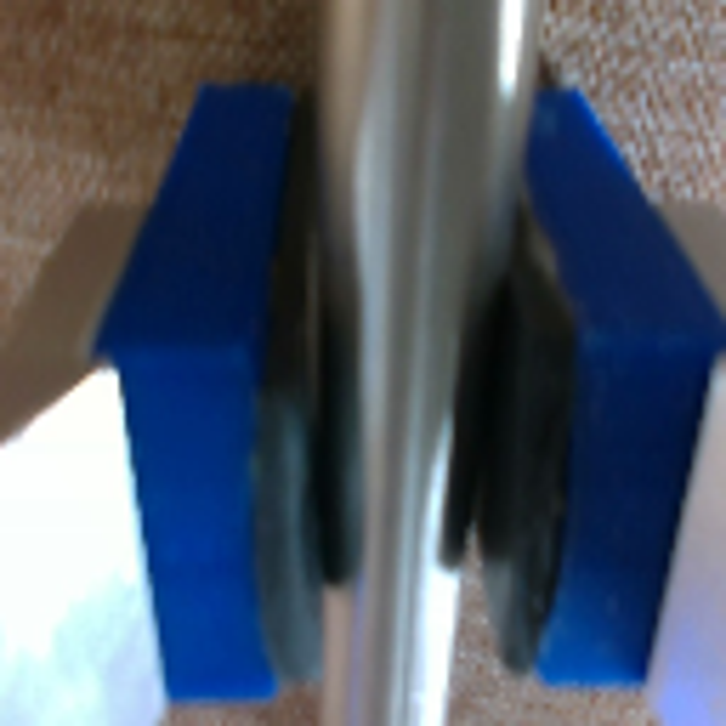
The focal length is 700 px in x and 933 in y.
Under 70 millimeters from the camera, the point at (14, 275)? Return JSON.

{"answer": false}

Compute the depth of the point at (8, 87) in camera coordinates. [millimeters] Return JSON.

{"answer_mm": 132}

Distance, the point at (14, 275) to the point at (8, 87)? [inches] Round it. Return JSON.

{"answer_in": 1}

